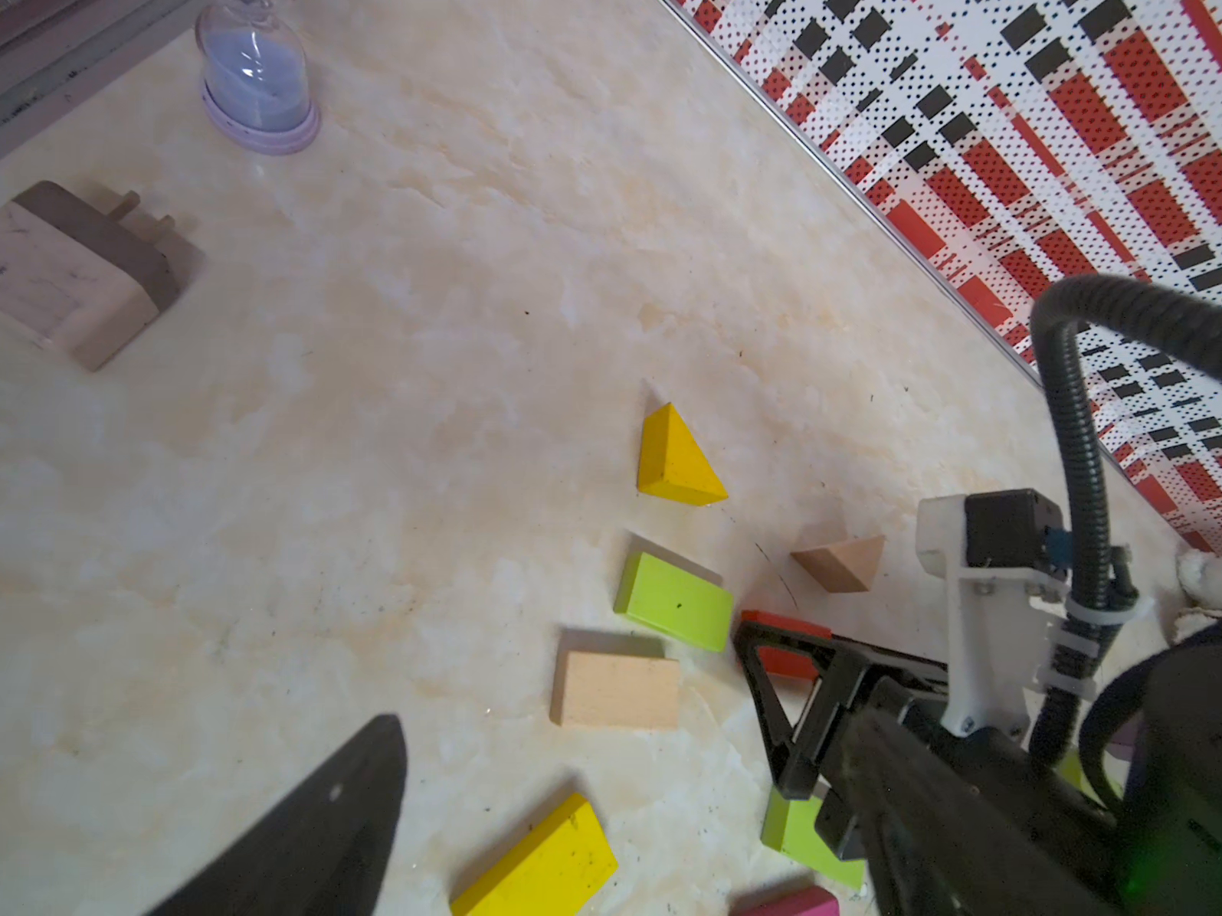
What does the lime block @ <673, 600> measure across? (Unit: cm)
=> 3
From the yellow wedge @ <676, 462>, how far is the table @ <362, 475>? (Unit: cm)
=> 14
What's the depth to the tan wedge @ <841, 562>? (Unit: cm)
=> 30
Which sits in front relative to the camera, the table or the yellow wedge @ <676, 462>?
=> table
